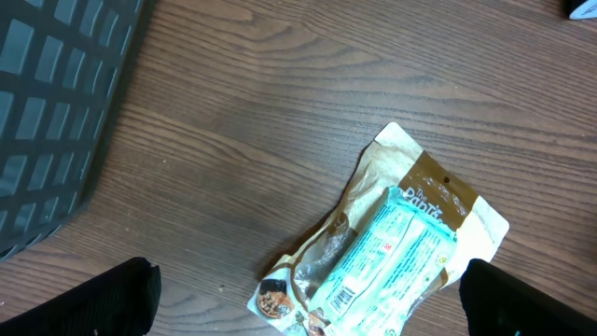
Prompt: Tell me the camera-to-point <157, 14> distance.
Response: 28.8 centimetres

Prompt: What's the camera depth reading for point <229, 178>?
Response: 29.9 centimetres

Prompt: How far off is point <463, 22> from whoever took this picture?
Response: 29.3 centimetres

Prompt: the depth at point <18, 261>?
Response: 30.1 centimetres

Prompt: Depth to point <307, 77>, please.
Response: 29.4 centimetres

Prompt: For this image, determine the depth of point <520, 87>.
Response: 29.8 centimetres

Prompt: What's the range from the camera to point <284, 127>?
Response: 29.7 centimetres

